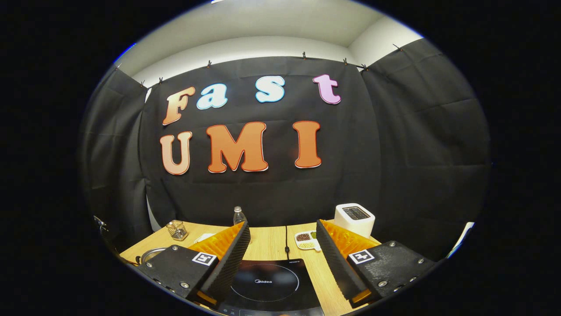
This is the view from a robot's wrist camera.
How far apart, point to point, are point (335, 87) and point (306, 65)? (in millimeters) Just the number.
=> 293
How much distance separates the camera from point (373, 114)? (in millimeters) Just the number.
=> 798
What is the distance between point (184, 105) and point (308, 213), measured point to point? (in millimeters) Just the number.
=> 1102
What is the depth value of point (257, 168)? (in millimeters) Just the number.
=> 736
Give me the range from the camera to point (306, 65). (in millimeters) Just the number.
=> 790
what depth is point (288, 212) at
(in millimeters) Just the number.
=> 737
What's the z-distance of point (184, 105) from the camera? (in millimeters) Just the number.
=> 700
